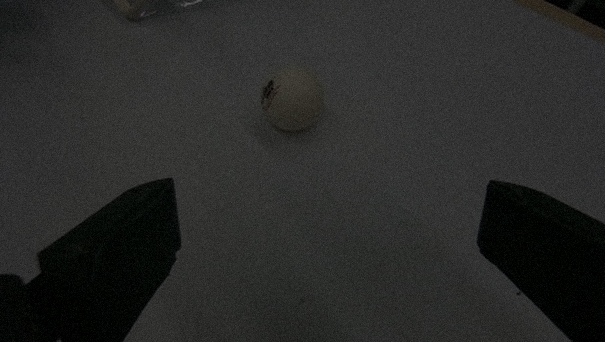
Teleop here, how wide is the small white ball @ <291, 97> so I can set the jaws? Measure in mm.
37

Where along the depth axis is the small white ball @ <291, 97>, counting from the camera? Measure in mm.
178

